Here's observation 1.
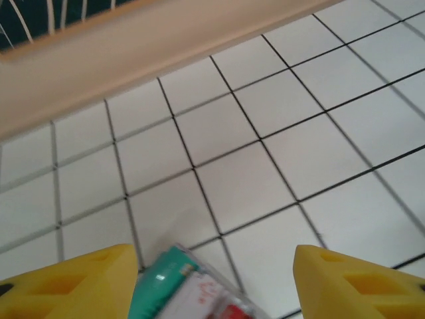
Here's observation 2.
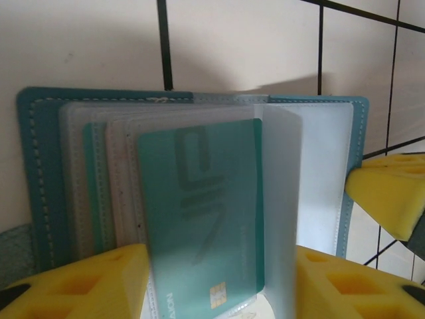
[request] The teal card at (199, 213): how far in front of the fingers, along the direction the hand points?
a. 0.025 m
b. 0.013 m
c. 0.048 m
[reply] b. 0.013 m
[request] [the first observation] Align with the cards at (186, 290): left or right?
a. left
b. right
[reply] a. left
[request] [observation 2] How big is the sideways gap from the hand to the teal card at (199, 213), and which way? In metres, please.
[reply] 0.006 m left
